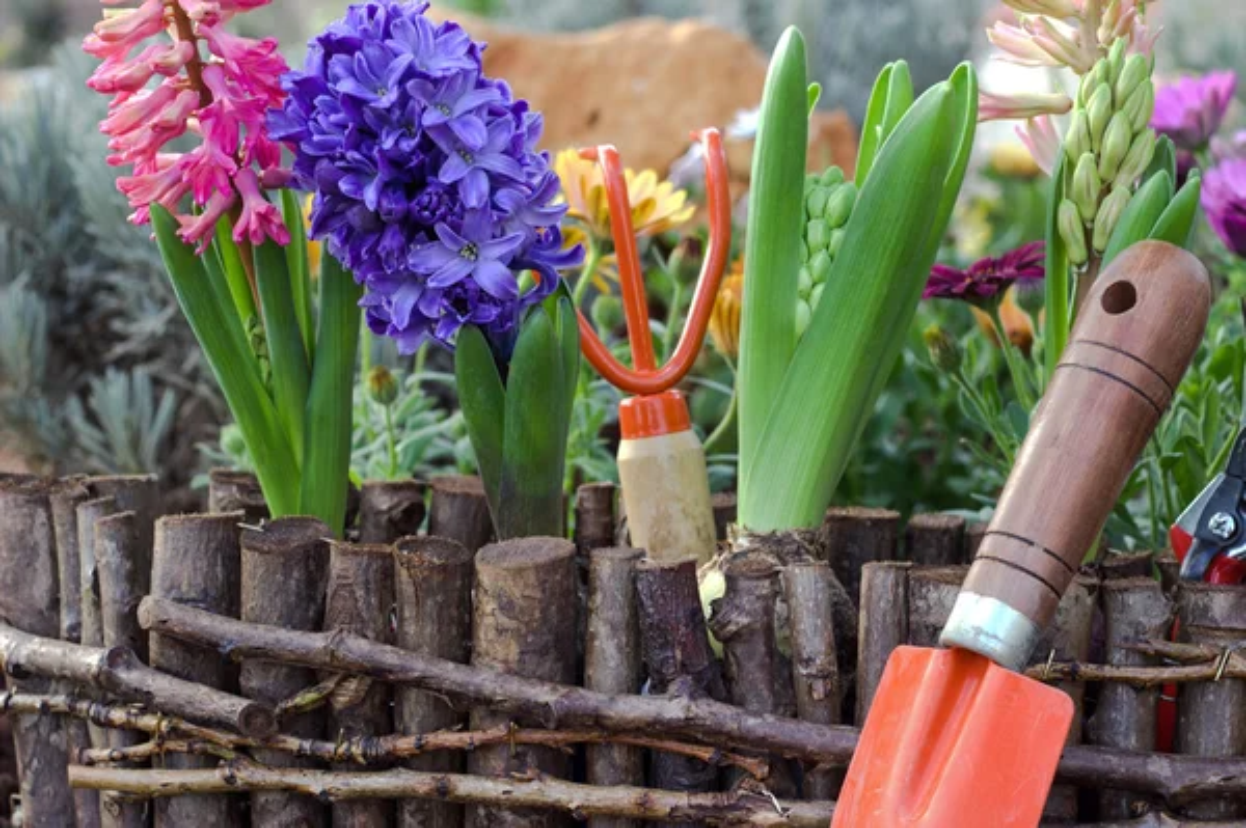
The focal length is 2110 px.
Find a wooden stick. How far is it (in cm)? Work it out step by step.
Location: (815, 660)
Edges: (806, 565), (823, 797)
Size in the image = sqrt((823 - 806)^2 + (797 - 565)^2) = 233 px
Physical size ≈ 7.4 cm
Depth = focal length * physical size / size in the image = 2110 * 7.4 / 233 = 67.0 cm
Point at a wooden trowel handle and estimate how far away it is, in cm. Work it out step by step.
Location: (1080, 445)
Edges: (981, 652), (1180, 250)
Size in the image = sqrt((1180 - 981)^2 + (652 - 250)^2) = 449 px
Physical size ≈ 13.1 cm
Depth = focal length * physical size / size in the image = 2110 * 13.1 / 449 = 61.6 cm
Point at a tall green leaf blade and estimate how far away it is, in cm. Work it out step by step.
Location: (771, 237)
Edges: (742, 465), (792, 30)
Size in the image = sqrt((792 - 742)^2 + (465 - 30)^2) = 438 px
Physical size ≈ 15.0 cm
Depth = focal length * physical size / size in the image = 2110 * 15.0 / 438 = 72.3 cm
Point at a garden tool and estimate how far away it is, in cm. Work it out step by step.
Location: (655, 399)
Edges: (663, 561), (700, 133)
Size in the image = sqrt((700 - 663)^2 + (561 - 133)^2) = 430 px
Physical size ≈ 15.0 cm
Depth = focal length * physical size / size in the image = 2110 * 15.0 / 430 = 73.6 cm
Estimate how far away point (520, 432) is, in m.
0.703
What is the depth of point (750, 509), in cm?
72.7
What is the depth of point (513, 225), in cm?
68.8
